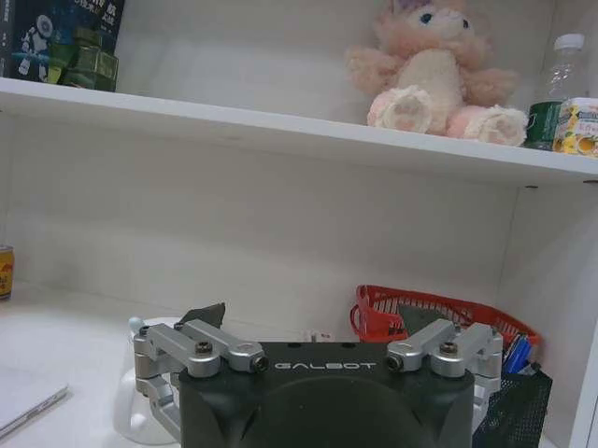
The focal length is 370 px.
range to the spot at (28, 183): 72.2 centimeters
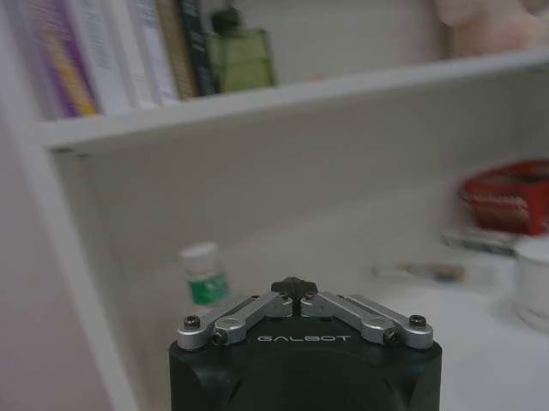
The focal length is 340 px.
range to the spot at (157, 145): 51.4 centimeters
